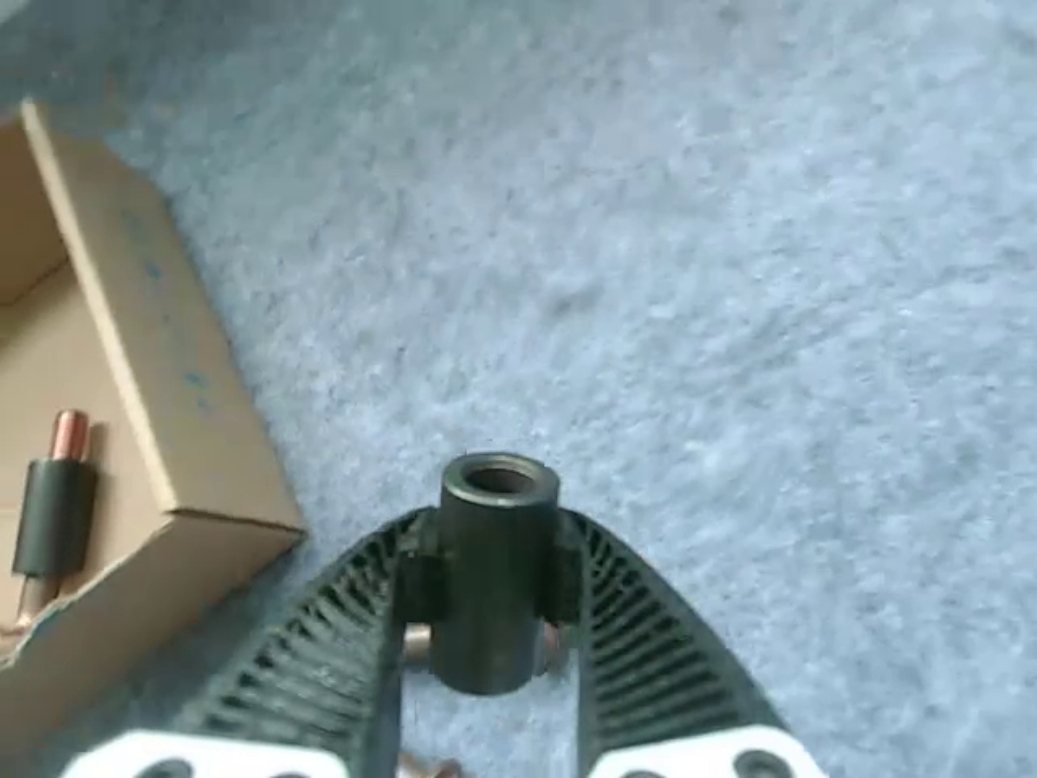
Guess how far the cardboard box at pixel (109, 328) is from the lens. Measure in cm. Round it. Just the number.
19
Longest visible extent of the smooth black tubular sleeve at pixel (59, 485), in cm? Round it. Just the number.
4
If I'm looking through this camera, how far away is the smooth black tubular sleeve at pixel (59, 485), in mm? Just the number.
225
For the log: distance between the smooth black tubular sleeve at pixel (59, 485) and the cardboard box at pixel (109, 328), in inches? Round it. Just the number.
3
